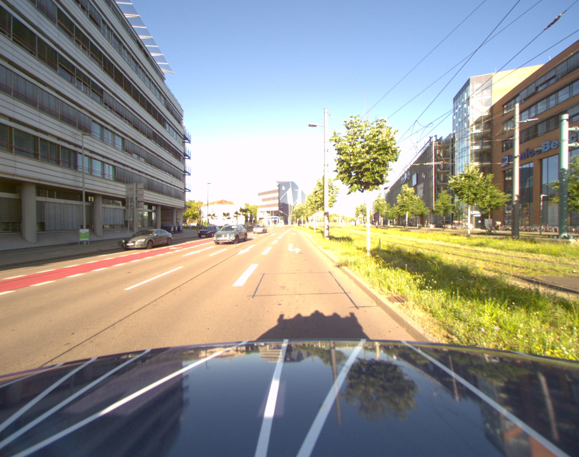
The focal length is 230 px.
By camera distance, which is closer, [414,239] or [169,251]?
[169,251]

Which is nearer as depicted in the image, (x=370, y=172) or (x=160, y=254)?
(x=370, y=172)

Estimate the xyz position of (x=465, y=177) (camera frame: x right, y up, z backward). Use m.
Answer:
(14.97, 4.38, -19.65)

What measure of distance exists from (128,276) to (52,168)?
14.2 m

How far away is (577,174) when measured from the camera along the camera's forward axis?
21.7 metres

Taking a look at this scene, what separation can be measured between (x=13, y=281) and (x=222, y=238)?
10.6 m

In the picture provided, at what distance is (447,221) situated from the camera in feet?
194

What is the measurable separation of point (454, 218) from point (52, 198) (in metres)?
65.6

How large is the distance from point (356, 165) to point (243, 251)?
8.46 m

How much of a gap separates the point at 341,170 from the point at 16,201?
19892 millimetres

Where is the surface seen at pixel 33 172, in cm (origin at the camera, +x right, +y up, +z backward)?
(-1603, 354, -1409)

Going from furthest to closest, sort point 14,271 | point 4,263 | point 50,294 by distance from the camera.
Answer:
point 4,263
point 14,271
point 50,294

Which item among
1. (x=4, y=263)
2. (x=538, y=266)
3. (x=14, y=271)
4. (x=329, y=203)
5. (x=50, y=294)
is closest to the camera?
(x=50, y=294)

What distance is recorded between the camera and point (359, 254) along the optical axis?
31.6ft

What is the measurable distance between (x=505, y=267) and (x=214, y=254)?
517 inches

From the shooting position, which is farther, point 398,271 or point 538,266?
point 538,266

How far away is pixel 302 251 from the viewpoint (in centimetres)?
1306

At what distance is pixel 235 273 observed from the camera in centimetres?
790

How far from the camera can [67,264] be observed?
1095 cm

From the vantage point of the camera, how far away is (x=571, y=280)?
6.85 metres

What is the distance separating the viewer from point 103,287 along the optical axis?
21.4 ft

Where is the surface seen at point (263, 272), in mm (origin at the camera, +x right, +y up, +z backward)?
(-881, -1496, -7747)

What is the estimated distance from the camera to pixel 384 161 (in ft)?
25.5
